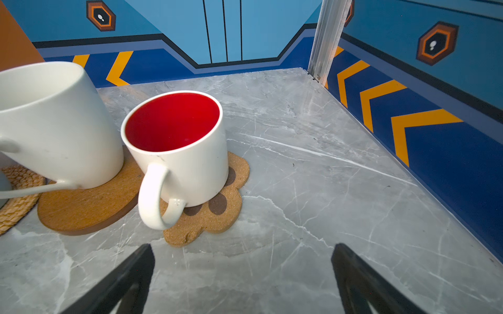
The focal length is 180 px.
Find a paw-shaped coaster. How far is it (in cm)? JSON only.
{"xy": [217, 220], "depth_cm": 17.7}
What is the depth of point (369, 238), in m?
0.171
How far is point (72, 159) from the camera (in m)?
0.155
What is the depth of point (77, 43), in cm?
34.2
